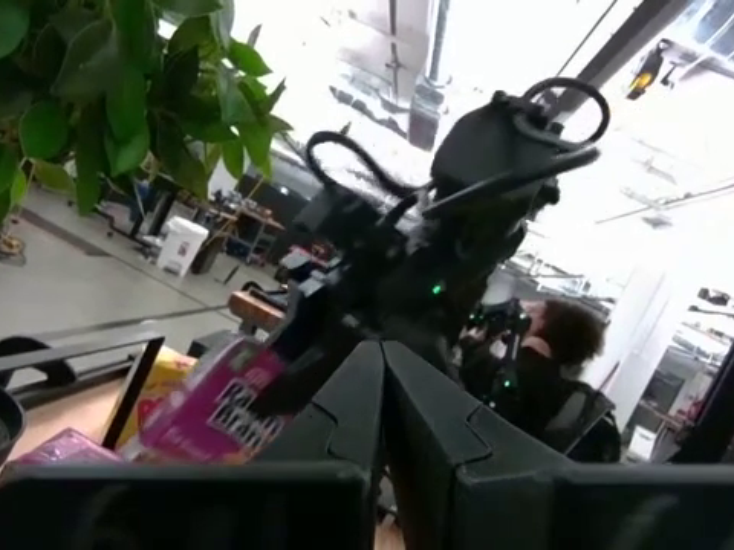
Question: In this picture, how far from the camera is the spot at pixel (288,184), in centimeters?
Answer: 527.3 cm

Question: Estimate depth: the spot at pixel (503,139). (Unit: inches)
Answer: 11.5 in

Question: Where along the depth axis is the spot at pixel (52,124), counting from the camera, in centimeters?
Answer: 21.0 cm

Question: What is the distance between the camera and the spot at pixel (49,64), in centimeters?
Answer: 20.2 cm

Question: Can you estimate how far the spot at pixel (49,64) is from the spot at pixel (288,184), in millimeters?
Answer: 5196 mm

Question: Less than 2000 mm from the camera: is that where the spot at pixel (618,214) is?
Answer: No

